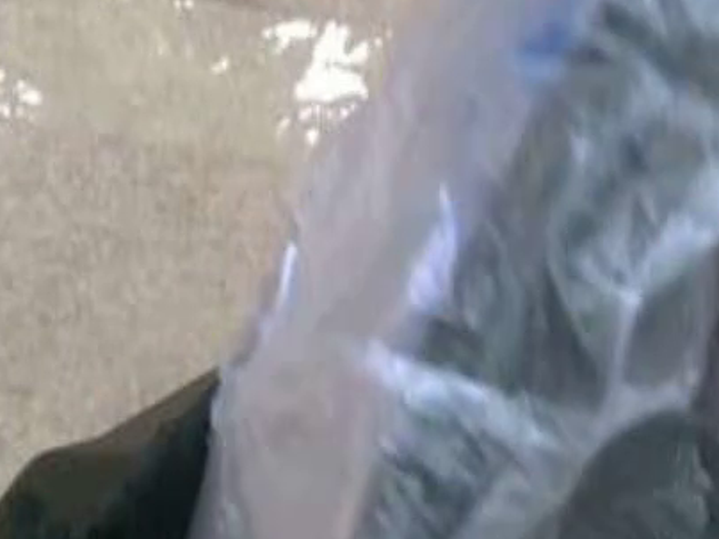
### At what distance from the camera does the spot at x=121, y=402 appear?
0.364 meters.

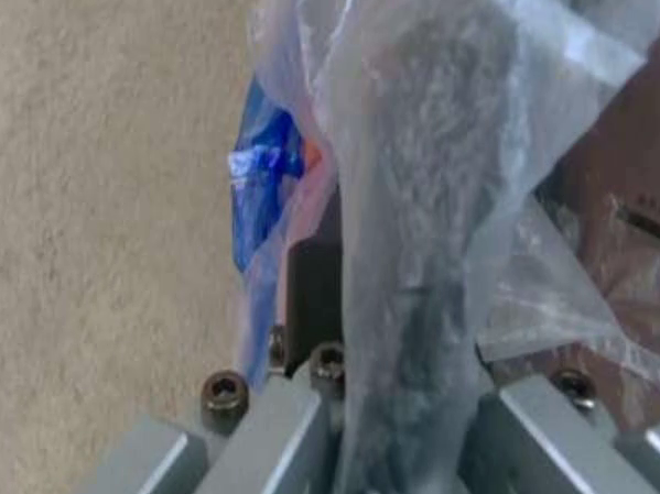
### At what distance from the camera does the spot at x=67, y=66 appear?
0.400 meters.

